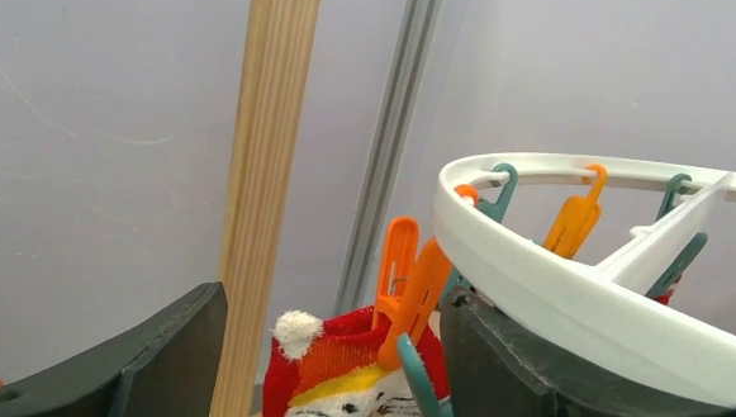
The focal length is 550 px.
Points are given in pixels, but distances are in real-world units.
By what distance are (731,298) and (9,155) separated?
2.100 ft

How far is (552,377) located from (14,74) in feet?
1.799

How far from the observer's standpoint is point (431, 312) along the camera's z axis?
0.190m

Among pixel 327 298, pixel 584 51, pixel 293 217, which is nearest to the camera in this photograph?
pixel 584 51

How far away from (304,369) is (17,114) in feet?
1.452

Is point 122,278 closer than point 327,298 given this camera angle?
Yes

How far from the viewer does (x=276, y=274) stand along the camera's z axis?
29.38 inches

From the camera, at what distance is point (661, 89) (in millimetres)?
472

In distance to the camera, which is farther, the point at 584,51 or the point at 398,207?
the point at 398,207

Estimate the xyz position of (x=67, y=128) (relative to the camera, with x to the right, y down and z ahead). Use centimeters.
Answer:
(-29.5, -7.8, 52.5)

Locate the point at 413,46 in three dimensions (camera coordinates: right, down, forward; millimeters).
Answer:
(54, -196, 677)

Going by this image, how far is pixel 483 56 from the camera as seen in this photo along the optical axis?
24.16 inches

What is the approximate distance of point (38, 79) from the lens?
19.43 inches

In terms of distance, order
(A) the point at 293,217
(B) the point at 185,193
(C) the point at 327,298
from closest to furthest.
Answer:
1. (B) the point at 185,193
2. (A) the point at 293,217
3. (C) the point at 327,298

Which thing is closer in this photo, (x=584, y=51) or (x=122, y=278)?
(x=584, y=51)

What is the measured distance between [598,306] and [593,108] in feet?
1.482

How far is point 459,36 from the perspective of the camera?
637mm

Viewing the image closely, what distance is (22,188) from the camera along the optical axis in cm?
52.4

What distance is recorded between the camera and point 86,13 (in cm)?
49.4

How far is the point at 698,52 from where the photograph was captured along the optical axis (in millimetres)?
448

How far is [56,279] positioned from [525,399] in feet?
2.032

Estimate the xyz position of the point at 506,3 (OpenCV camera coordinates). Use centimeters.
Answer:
(14.3, -21.2, 58.4)

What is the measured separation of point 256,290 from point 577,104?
1.131 feet
